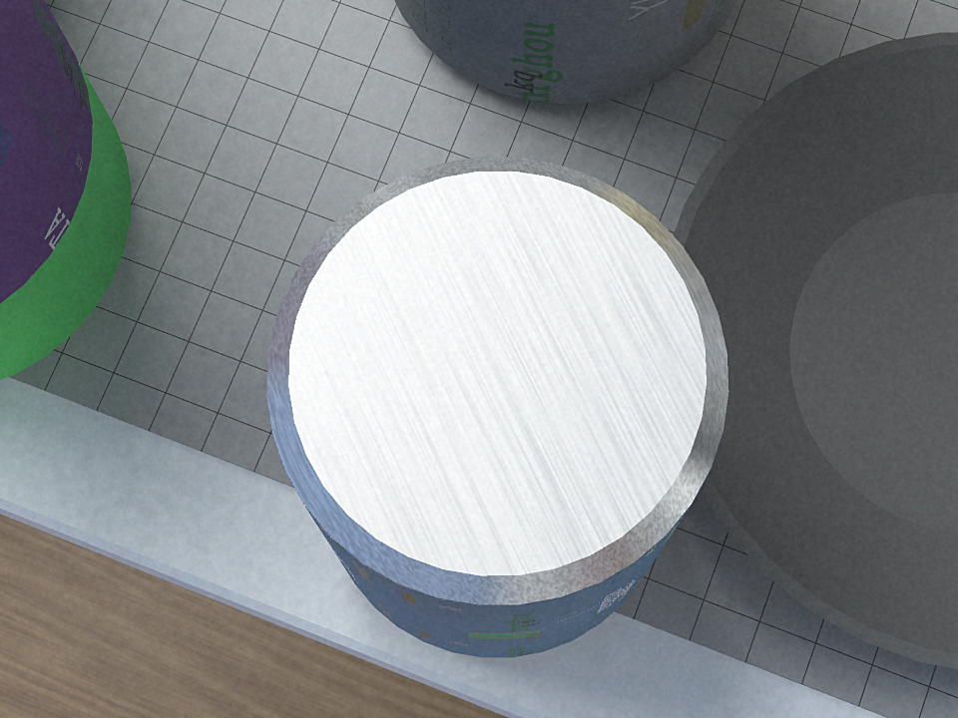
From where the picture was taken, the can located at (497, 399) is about 271 mm away.
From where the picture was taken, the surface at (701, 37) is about 388 mm away.
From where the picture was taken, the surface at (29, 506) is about 380 mm away.
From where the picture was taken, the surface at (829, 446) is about 376 mm away.
